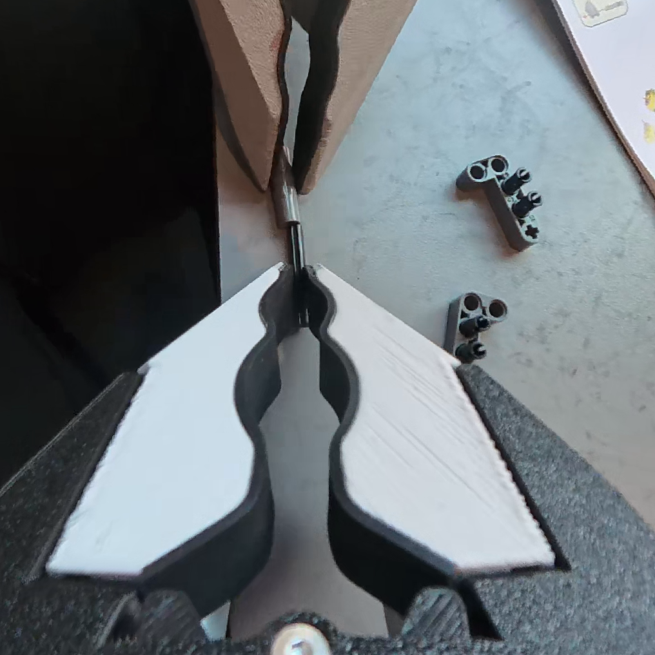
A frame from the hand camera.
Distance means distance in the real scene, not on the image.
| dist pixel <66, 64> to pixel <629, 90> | 10.5 inches |
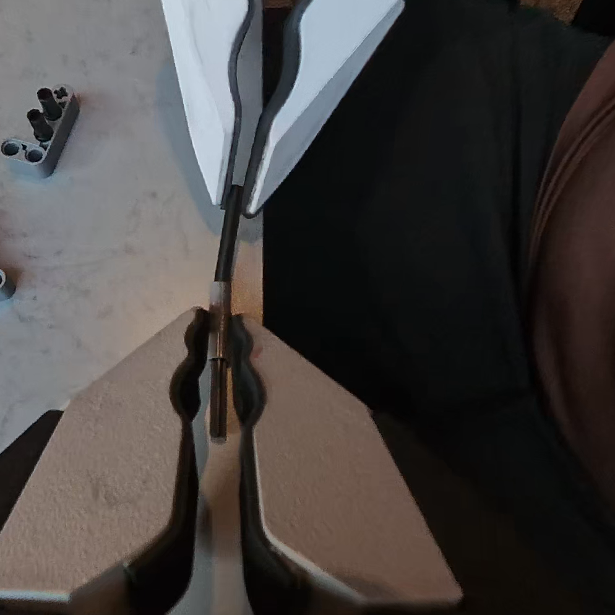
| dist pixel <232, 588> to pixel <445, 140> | 10.1 inches |
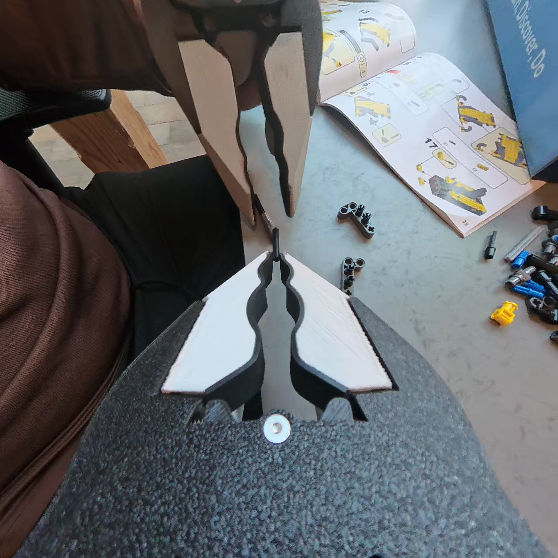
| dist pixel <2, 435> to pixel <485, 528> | 10.9 inches |
